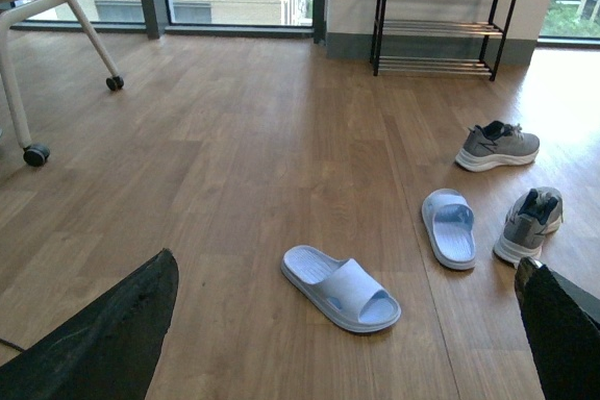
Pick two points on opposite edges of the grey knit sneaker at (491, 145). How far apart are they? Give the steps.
Real span ≈ 21.4 cm
Edges: (459, 150), (537, 138)
Span in pixels = √((537 - 459)² + (150 - 138)²) = 79 px
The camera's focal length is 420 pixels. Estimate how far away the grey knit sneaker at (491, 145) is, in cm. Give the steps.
Distance = focal length · real span / span in pixels = 420 · 21.4 / 79 = 113.8 cm
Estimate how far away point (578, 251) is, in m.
0.834
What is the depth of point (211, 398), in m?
0.575
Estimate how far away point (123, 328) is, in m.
0.075
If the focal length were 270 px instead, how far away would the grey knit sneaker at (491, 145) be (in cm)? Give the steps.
Distance = focal length · real span / span in pixels = 270 · 21.4 / 79 = 73.1 cm
